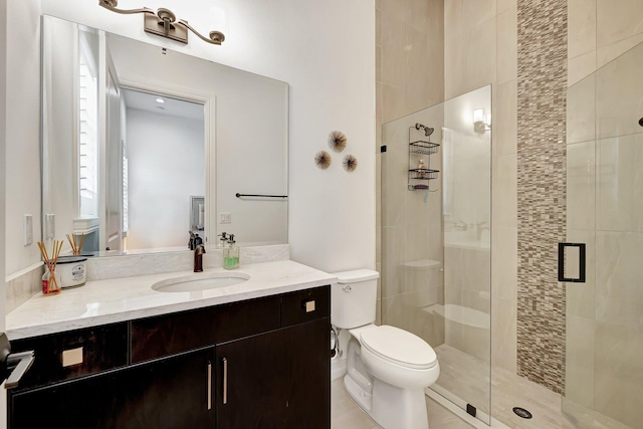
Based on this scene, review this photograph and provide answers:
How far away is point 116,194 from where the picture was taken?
1359mm

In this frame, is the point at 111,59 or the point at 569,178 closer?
the point at 111,59

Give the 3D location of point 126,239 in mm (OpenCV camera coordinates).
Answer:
(-968, 124, 1369)

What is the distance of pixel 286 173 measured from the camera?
1828 millimetres

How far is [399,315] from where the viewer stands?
222cm

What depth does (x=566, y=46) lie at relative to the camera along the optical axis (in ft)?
6.10

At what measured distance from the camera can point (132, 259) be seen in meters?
1.35

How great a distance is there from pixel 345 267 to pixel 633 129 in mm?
1777

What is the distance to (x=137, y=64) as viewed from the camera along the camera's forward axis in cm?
138

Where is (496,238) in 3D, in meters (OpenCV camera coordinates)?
(1.41, 0.19, 2.22)

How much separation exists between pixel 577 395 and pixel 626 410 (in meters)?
0.21

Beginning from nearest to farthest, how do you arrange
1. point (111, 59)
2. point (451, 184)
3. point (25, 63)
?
point (25, 63)
point (111, 59)
point (451, 184)

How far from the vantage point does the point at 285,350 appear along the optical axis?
4.01 feet

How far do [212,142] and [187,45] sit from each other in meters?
0.53

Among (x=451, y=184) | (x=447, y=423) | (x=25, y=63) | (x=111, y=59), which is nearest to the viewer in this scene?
(x=25, y=63)

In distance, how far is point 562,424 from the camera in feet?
5.17

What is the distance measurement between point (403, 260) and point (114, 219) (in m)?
1.92

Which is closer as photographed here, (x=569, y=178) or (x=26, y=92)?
(x=26, y=92)

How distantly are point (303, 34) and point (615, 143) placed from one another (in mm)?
1948

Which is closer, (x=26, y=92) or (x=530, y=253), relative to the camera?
(x=26, y=92)

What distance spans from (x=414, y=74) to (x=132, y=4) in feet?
6.79

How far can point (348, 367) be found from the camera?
2.02 meters

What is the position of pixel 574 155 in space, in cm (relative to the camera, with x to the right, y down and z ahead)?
(156, -37, 171)
